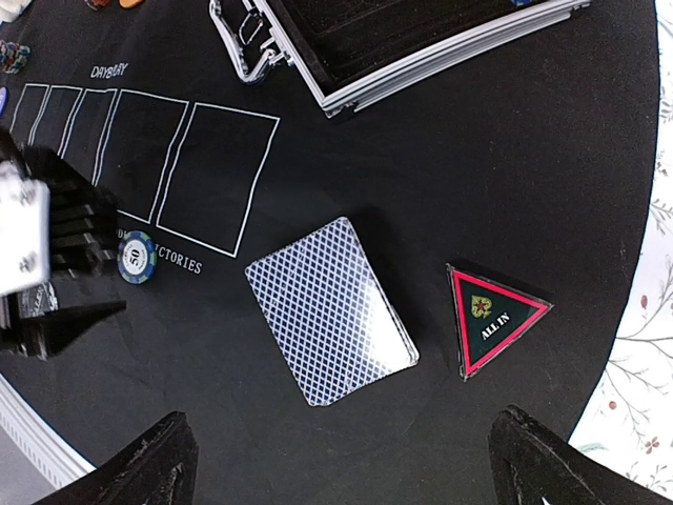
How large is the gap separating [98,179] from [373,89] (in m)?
0.23

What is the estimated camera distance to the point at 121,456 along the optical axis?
0.06m

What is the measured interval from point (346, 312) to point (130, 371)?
0.625 ft

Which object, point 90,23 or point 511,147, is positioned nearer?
point 511,147

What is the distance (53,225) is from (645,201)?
0.31 meters

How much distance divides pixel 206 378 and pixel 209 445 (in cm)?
5.6

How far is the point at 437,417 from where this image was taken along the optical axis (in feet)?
0.65

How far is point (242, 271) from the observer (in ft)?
0.73

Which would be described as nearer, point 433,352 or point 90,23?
point 433,352

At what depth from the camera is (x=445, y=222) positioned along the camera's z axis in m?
0.20

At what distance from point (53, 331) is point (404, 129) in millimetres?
227

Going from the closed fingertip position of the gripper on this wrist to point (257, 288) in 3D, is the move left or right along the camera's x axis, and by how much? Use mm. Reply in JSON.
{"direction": "left", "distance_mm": 45}

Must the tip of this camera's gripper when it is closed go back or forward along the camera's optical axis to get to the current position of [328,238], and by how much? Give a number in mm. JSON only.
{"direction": "forward", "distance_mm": 93}

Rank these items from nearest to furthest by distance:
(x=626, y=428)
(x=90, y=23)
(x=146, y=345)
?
(x=626, y=428) → (x=146, y=345) → (x=90, y=23)

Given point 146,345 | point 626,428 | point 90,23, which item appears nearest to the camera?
point 626,428

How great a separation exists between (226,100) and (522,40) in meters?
0.21

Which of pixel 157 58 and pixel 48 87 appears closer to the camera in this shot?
pixel 157 58

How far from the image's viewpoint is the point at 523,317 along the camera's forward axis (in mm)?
180

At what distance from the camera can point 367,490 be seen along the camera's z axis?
20.4cm

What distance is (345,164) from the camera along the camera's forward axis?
21.0 centimetres

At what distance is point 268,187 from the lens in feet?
0.72

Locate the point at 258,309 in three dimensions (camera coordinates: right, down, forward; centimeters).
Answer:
(-5.0, 3.7, 22.0)

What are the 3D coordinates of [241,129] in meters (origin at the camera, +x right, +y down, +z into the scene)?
(-0.065, -0.081, 0.224)

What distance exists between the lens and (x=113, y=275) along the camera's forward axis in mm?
246

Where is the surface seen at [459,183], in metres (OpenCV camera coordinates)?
(0.070, -0.039, 0.197)

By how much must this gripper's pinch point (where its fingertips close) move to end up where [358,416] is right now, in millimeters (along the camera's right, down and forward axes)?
(11, 50, 113)

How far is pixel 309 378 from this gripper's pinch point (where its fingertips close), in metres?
0.09
